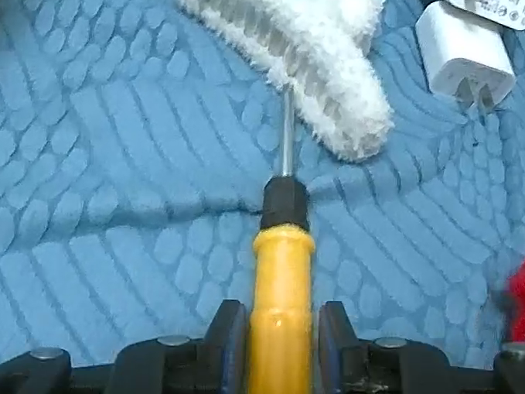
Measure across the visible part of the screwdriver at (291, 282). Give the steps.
Physical size: about 1.6 cm
Edges: (255, 282), (313, 283)
Apparent size = sqrt((313 - 255)^2 + (283 - 282)^2) = 58 px
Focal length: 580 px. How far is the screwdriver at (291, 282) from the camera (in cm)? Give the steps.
Depth = focal length * physical size / apparent size = 580 * 1.6 / 58 = 16.0 cm
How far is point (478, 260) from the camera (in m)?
0.22
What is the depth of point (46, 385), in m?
0.08
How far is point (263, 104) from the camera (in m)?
0.23
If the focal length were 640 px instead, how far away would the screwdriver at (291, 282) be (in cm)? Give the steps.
Depth = focal length * physical size / apparent size = 640 * 1.6 / 58 = 17.7 cm
